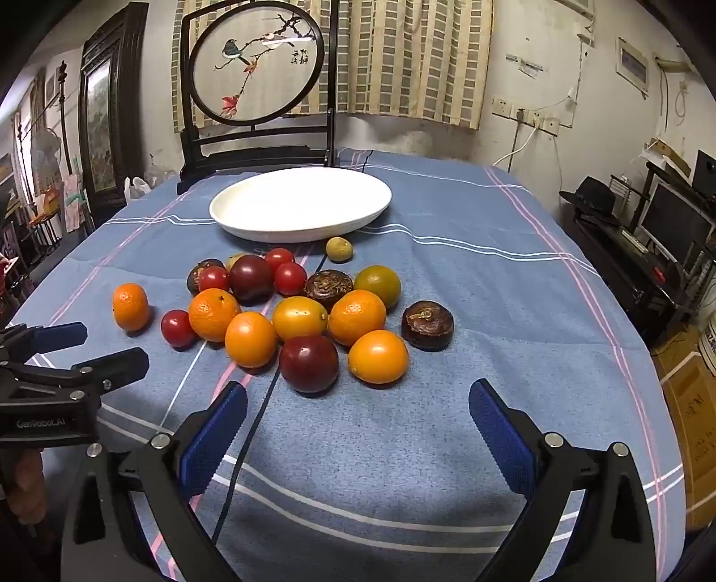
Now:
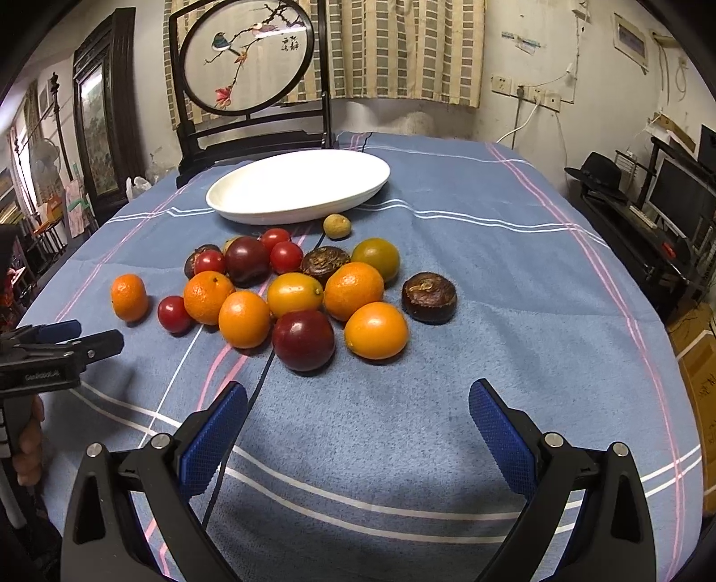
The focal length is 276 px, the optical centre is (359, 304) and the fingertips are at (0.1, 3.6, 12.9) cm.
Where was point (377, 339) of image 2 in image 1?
[380, 365]
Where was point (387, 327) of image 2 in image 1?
[389, 354]
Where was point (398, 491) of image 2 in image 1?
[397, 506]
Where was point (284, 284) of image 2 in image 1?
[291, 307]
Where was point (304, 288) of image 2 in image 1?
[310, 313]
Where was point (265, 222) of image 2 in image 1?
[268, 240]
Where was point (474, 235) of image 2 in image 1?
[471, 263]
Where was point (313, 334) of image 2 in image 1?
[319, 358]
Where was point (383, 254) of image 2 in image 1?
[386, 282]
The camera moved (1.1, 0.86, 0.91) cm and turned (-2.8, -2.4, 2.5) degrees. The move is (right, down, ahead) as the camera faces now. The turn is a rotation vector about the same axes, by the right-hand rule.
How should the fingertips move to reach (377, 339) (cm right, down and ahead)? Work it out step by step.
Match in image 1: (380, 365)
Lens distortion: small
Corrected for the turn = (380, 365) rotated by (2.8, 2.4, -2.5) degrees = (394, 350)
Parallax in x = 394 - 377 = 17 px
Pixels from centre = 394 - 359 = 35 px
Depth = (focal length * move right - pixels from centre * move ahead) / parallax = (276 * 1.1 - 35 * 0.91) / 17 = (303.6 - 31.85) / 17 = 271.75 / 17 = 16.0 cm
Right of the camera = (x - centre x) * depth / focal length = (377 - 359) * 16.0 / 276 = 1.0 cm
Down from the camera = (y - centre y) * depth / focal length = (339 - 304) * 16.0 / 276 = 2.0 cm
Offset = (right, down, depth) - fingertips = (1.0, 2.0, 16.0) - (0.1, 3.6, 12.9) = (0.9, -1.6, 3.1) cm
Between the fingers? no
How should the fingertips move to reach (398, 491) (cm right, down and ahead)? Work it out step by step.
Match in image 1: (397, 506)
Lens distortion: too large to triangulate
Estimated depth ≈ 11.6 cm
Right of the camera ≈ 2.0 cm
Down from the camera ≈ 9.5 cm
Offset = (right, down, depth) - fingertips = (2.0, 9.5, 11.6) - (0.1, 3.6, 12.9) = (1.9, 5.9, -1.3) cm
Between the fingers? no
